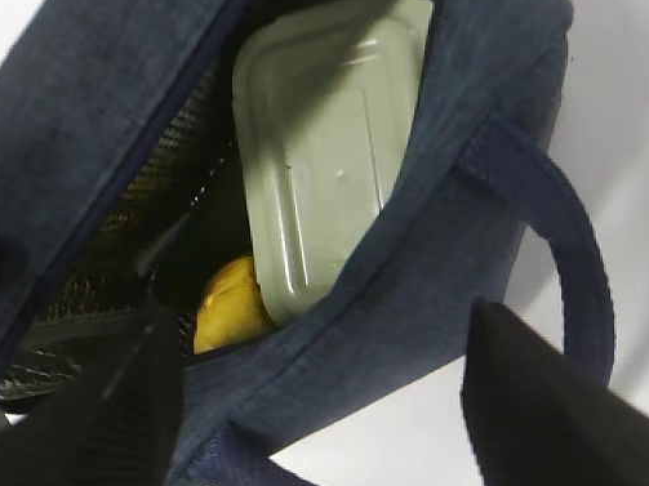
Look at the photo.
<question>What distance is there between point column 229, row 325 and the sage-lidded box located at column 324, row 145? (Unit: m) Answer in a sentence.</question>
<answer>The distance of point column 229, row 325 from the sage-lidded box located at column 324, row 145 is about 0.098 metres.</answer>
<question>What distance is there between point column 576, row 29 and point column 10, row 183? (Unit: m) Answer in a sentence.</question>
<answer>The distance of point column 576, row 29 from point column 10, row 183 is about 0.265 metres.</answer>
<question>What distance is there between point column 196, row 184 and point column 250, row 137? (Unit: m) Answer in a sentence.</question>
<answer>The distance of point column 196, row 184 from point column 250, row 137 is about 0.078 metres.</answer>
<question>What distance is there between point column 161, row 196 and point column 379, row 124? (Unit: m) Answer in a sentence.</question>
<answer>The distance of point column 161, row 196 from point column 379, row 124 is about 0.128 metres.</answer>
<question>Can you see whether point column 576, row 29 or the sage-lidded box located at column 324, row 145 is farther from the camera? Answer in a sentence.</question>
<answer>Looking at point column 576, row 29 and the sage-lidded box located at column 324, row 145, the one further back is point column 576, row 29.</answer>
